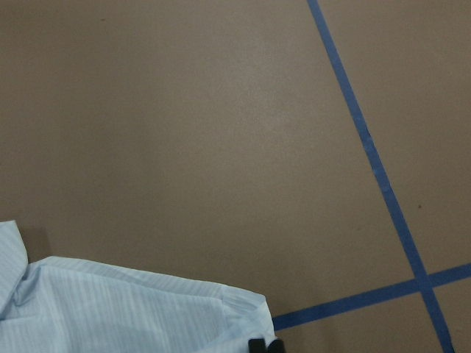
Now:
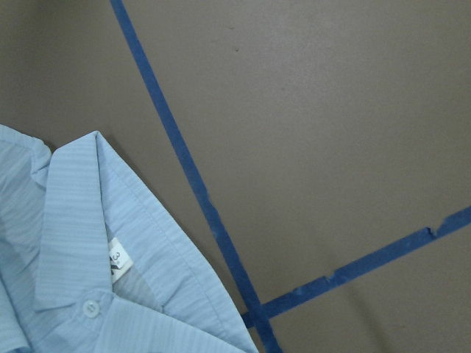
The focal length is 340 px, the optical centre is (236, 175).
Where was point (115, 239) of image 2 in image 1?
out of view
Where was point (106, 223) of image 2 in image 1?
out of view
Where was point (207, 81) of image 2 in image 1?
out of view
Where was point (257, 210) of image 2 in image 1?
out of view
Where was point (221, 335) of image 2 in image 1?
out of view
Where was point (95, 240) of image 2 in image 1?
out of view
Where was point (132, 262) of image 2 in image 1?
out of view
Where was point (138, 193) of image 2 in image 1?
out of view
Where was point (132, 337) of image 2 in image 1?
out of view
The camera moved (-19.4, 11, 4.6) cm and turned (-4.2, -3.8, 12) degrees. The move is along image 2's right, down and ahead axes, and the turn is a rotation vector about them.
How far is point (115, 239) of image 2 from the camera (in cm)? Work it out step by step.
Match in image 1: out of view, so can't triangulate
Depth by eye ≈ 25.0 cm
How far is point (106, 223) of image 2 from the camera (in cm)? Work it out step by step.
Match in image 1: out of view, so can't triangulate
Depth by eye ≈ 25.6 cm
